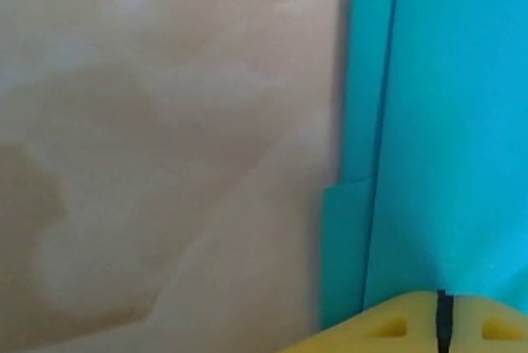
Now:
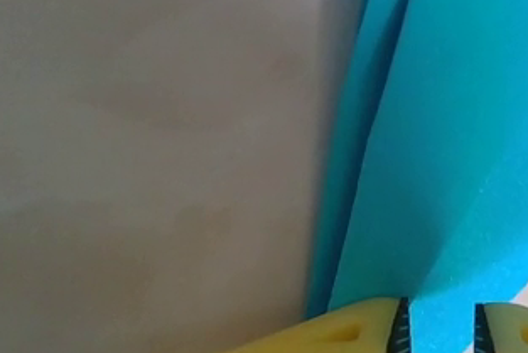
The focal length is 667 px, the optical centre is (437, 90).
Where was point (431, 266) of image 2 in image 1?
moved
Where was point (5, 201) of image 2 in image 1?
out of view
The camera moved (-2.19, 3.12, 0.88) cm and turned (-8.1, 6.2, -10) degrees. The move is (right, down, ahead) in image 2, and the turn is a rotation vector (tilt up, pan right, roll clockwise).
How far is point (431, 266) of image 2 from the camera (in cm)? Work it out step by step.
Same point in image 1: it moved, so can't triangulate
Estimated depth ~ 9.8 cm
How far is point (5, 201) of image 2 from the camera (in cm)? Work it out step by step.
Same point in image 1: out of view, so can't triangulate
Estimated depth ~ 6.5 cm
